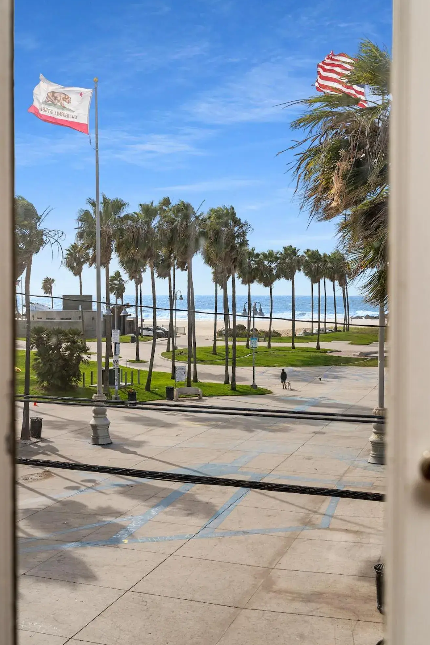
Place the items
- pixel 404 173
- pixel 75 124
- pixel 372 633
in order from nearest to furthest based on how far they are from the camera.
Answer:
pixel 404 173, pixel 372 633, pixel 75 124

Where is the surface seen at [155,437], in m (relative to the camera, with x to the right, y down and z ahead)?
(-2.03, 3.93, 19.85)

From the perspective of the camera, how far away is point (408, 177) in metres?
0.73

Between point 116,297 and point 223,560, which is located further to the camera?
point 116,297

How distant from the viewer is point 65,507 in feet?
40.7

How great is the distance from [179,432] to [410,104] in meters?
20.6

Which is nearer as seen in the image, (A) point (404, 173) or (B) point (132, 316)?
(A) point (404, 173)

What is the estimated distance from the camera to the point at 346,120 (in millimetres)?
7778

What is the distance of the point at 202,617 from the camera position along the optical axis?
302 inches

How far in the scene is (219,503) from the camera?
12.6 meters

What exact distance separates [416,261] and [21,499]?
45.3 feet

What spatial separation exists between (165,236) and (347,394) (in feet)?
43.5

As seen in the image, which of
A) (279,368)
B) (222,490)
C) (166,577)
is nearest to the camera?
(166,577)

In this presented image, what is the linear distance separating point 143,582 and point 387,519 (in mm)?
8980

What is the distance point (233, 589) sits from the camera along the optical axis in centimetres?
850

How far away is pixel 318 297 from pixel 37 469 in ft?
181

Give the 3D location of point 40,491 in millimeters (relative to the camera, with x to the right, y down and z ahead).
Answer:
(-4118, 3982, 13679)

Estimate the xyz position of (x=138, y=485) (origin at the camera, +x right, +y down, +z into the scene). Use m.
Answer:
(-1.88, 4.01, 14.28)

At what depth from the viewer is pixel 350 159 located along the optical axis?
8051mm

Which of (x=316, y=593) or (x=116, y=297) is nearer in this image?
(x=316, y=593)

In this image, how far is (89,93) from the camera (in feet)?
73.6

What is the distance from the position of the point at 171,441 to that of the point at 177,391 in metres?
10.6

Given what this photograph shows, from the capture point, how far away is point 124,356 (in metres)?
47.5
